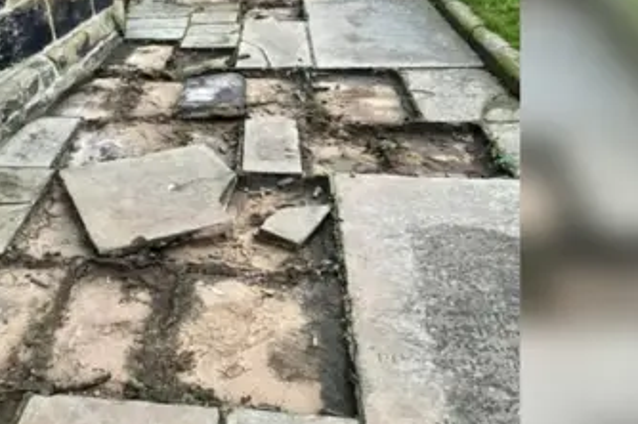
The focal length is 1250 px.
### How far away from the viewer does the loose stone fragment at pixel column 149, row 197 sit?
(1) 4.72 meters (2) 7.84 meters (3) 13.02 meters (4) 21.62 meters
(1)

